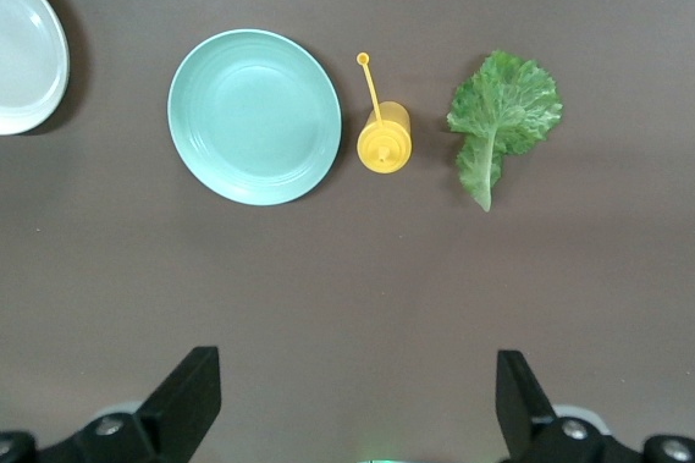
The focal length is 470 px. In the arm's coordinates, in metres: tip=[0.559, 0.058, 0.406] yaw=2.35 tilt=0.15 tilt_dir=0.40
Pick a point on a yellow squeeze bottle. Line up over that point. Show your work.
Yellow squeeze bottle: pixel (384, 138)
Spot straight below the gripper: (400, 150)
Gap right in the picture ≈ -0.009 m
Gap up in the picture ≈ 0.037 m
Picture right, in the arm's axes = (cos(yaw), sin(yaw)) = (cos(2.35), sin(2.35)) = (-0.703, 0.711)
Picture up, in the arm's axes = (-sin(yaw), cos(yaw)) = (-0.711, -0.703)
Move = gap right × picture right + gap up × picture up = -0.009 × (-0.703, 0.711) + 0.037 × (-0.711, -0.703) = (-0.020, -0.032) m
Target = tip + move = (0.559, 0.058) + (-0.020, -0.032) = (0.539, 0.026) m
Distance to move = √((-0.020)² + (-0.032)²) = 0.038 m
Lined up before the move (within 0.02 m)? 0.038 ≥ 0.02, so no
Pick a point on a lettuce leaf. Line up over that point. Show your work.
Lettuce leaf: pixel (506, 108)
Spot straight below the gripper: (400, 150)
Gap right in the picture ≈ 0.118 m
Gap up in the picture ≈ 0.051 m
Picture right, in the arm's axes = (cos(yaw), sin(yaw)) = (cos(2.35), sin(2.35)) = (-0.703, 0.711)
Picture up, in the arm's axes = (-sin(yaw), cos(yaw)) = (-0.711, -0.703)
Move = gap right × picture right + gap up × picture up = 0.118 × (-0.703, 0.711) + 0.051 × (-0.711, -0.703) = (-0.119, 0.048) m
Target = tip + move = (0.559, 0.058) + (-0.119, 0.048) = (0.440, 0.106) m
Distance to move = √((-0.119)² + 0.048²) = 0.128 m
Lined up before the move (within 0.02 m)? 0.128 ≥ 0.02, so no
